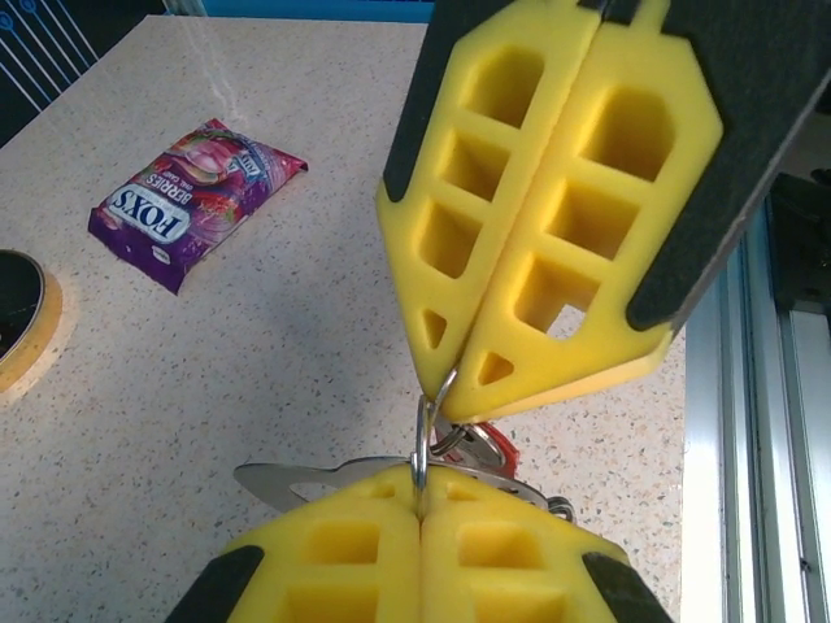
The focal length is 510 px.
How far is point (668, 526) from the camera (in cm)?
27.0
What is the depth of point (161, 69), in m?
0.615
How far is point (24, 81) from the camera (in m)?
0.572
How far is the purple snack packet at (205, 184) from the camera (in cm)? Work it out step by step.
Actual size ≈ 15.2 cm
Opposite edges: (126, 260), (252, 140)
Size in the image = √((252 − 126)² + (260 − 140)²) = 174 px
Distance = focal length × actual size ÷ size in the image = 510 × 15.2 ÷ 174 = 44.6 cm
